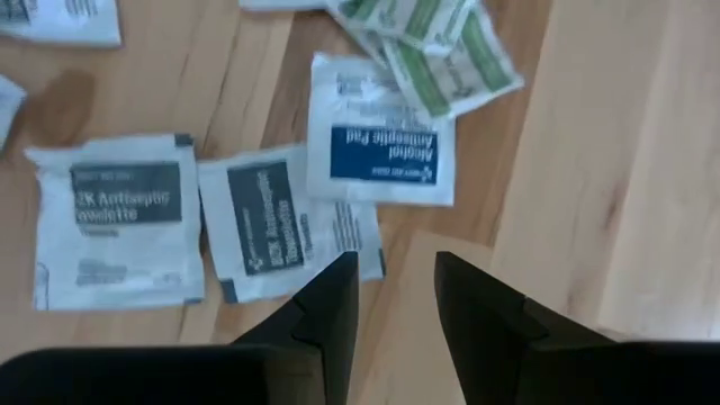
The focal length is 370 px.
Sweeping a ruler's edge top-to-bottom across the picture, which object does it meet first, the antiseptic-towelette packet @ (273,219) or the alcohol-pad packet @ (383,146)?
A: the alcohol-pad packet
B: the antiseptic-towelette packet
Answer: A
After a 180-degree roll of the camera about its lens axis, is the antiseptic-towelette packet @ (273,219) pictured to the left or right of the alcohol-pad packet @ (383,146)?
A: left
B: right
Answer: B
